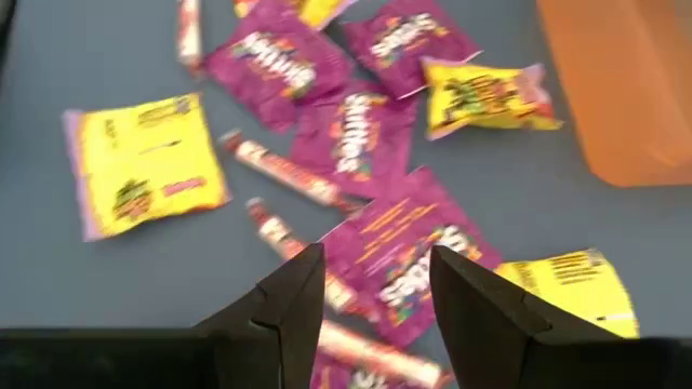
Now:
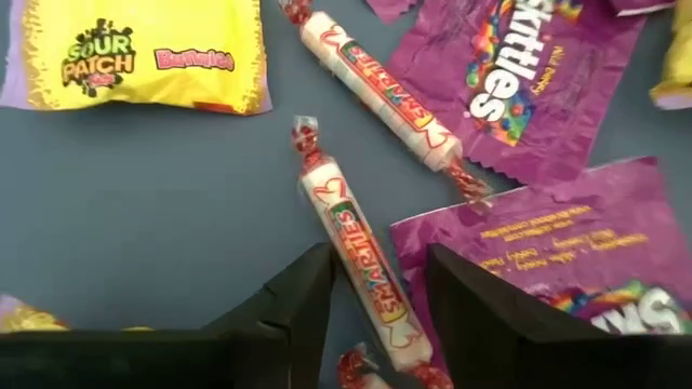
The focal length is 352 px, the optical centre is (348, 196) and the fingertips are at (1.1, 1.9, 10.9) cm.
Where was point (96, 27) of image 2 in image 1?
[128, 184]
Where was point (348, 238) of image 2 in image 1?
[293, 252]
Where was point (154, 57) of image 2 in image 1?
[162, 191]
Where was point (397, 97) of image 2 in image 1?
[296, 174]
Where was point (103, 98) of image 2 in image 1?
[138, 221]
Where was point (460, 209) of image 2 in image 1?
[346, 222]
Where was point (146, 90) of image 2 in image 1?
[162, 209]
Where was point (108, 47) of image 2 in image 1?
[137, 193]
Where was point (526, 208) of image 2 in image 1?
[379, 210]
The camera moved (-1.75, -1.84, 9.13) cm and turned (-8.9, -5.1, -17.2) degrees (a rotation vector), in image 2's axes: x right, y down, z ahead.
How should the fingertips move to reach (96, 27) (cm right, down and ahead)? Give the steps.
Match in image 1: (128, 184)
Lens distortion: small
Without the rotation = (128, 184) rotated by (8.9, 5.1, 17.2) degrees = (184, 72)
Shift in x = 184 - 96 = 88 px
Pixels from centre = 184 - 348 = -164 px
Depth = (focal length · move right - pixels from centre · move ahead) / shift = (352 · (-1.75) - (-164) · 9.13) / 88 = (-616 - (-1497.32)) / 88 = 881.32 / 88 = 10.0 cm
Right of the camera = (x - centre x) · depth / focal length = (96 - 348) · 10.0 / 352 = -7.2 cm
Down from the camera = (y - centre y) · depth / focal length = (27 - 196) · 10.0 / 352 = -4.8 cm
Offset = (right, down, depth) - fingertips = (-7.2, -4.8, 10.0) - (1.1, 1.9, 10.9) = (-8.3, -6.7, -0.9) cm
Would the fingertips close on that exact spot? no
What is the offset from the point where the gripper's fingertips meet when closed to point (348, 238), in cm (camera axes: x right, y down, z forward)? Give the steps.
Match in image 1: (293, 252)
Lens distortion: small
Without the rotation = (293, 252) rotated by (8.9, 5.1, 17.2) degrees = (319, 184)
Shift in y = 184 - 238 = -54 px
Pixels from centre = 184 - 196 = -12 px
Depth = (focal length · move down - pixels from centre · move ahead) / shift = (352 · (-1.84) - (-12) · 9.13) / (-54) = (-647.68 - (-109.56)) / (-54) = -538.12 / (-54) = 10.0 cm
Right of the camera = (x - centre x) · depth / focal length = (348 - 348) · 10.0 / 352 = 0.0 cm
Down from the camera = (y - centre y) · depth / focal length = (238 - 196) · 10.0 / 352 = 1.2 cm
Offset = (right, down, depth) - fingertips = (0.0, 1.2, 10.0) - (1.1, 1.9, 10.9) = (-1.1, -0.7, -0.9) cm
Would the fingertips close on that exact spot? yes
